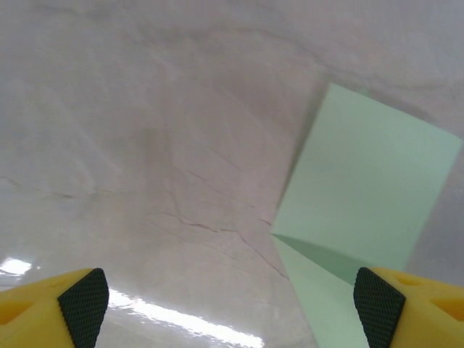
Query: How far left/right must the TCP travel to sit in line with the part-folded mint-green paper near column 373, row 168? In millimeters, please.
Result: 99 mm to the right
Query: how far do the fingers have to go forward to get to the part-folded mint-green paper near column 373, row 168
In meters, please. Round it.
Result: 0.11 m
